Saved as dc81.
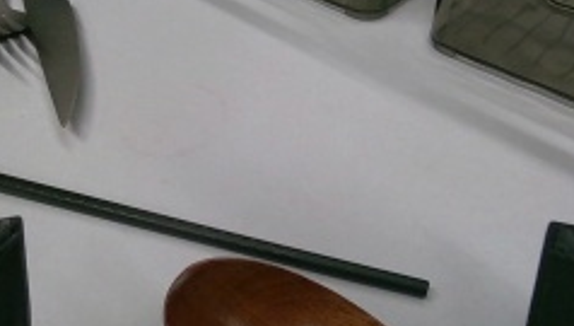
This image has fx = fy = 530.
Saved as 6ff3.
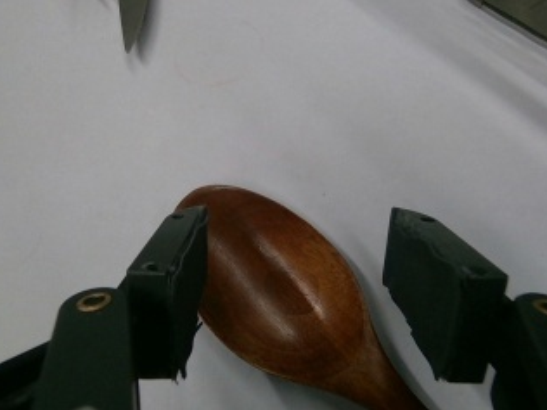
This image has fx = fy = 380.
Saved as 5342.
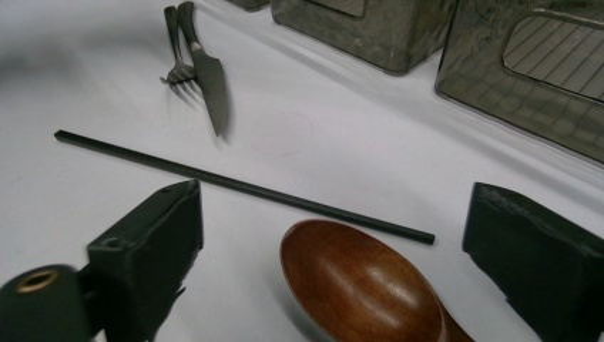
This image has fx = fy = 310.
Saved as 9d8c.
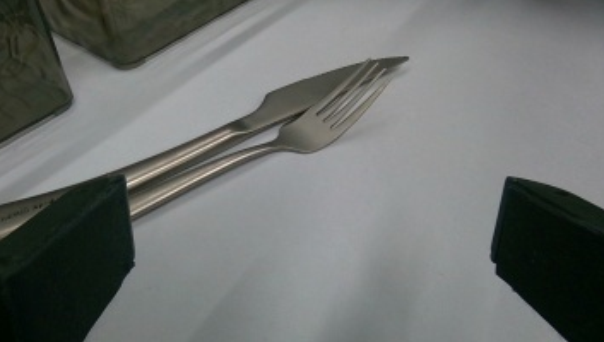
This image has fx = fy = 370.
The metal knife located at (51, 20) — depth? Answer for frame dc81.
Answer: 22.9 cm
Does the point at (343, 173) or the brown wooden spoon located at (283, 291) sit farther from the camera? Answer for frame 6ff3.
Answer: the point at (343, 173)
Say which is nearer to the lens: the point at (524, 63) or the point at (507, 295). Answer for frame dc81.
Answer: the point at (507, 295)
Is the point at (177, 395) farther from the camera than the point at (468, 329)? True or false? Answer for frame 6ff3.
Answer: true
